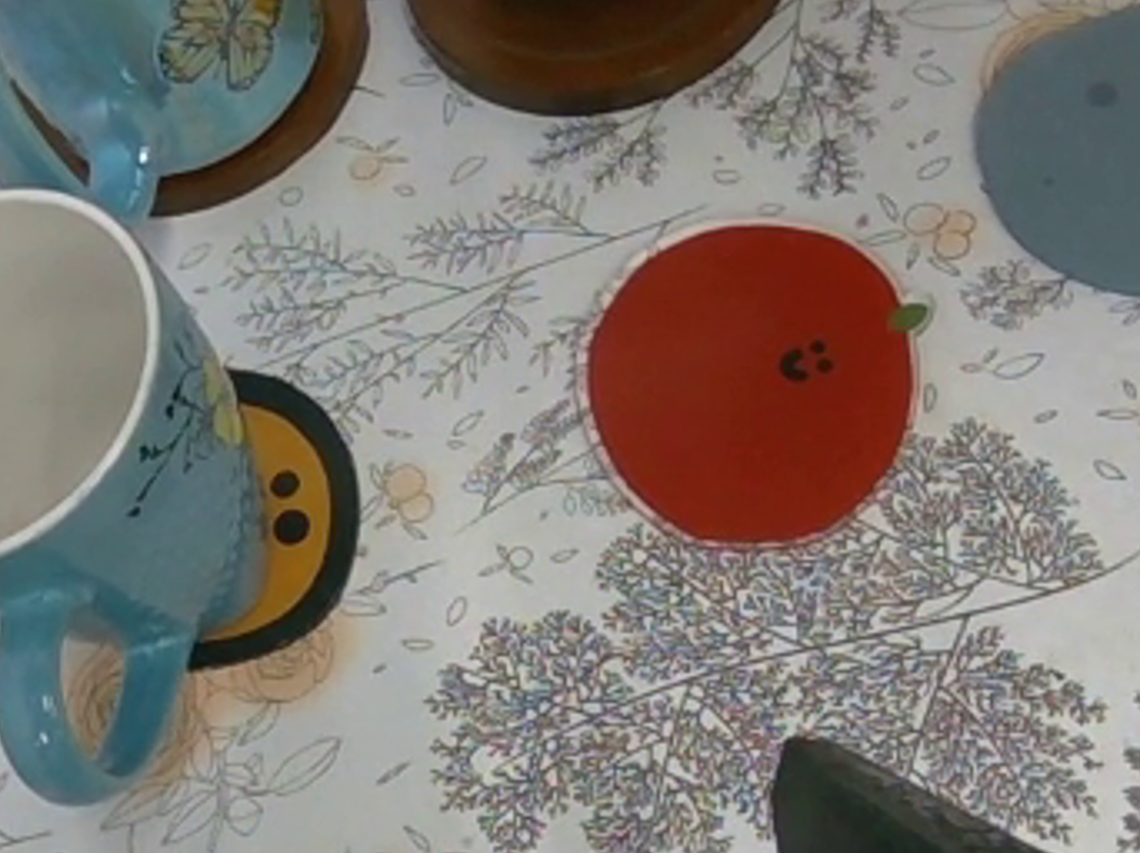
Prompt: Where in the image can you see the red coaster? It may not be in the frame, in which case answer "not visible".
Response: (x=755, y=381)

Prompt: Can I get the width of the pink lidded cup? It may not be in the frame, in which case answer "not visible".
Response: not visible

Prompt: Point to a dark brown coaster. It may not be in the frame, in which case answer "not visible".
Response: (x=598, y=38)

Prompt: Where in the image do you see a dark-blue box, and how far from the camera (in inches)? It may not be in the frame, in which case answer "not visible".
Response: not visible

Prompt: Do you see a white-and-blue cup anywhere? True or false?
Response: true

